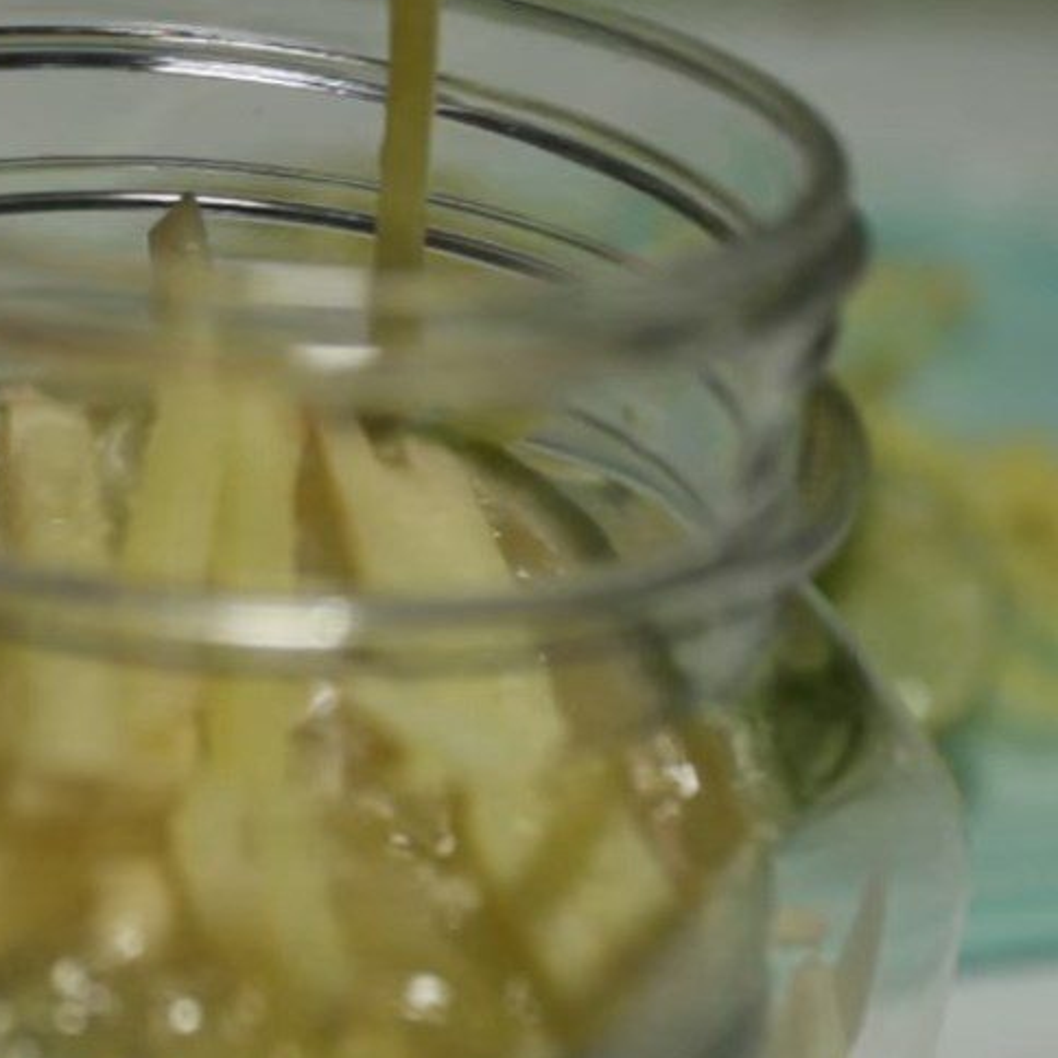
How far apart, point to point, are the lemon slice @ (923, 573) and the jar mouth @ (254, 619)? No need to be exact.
17 cm.
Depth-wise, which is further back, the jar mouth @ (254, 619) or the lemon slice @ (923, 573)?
The lemon slice.
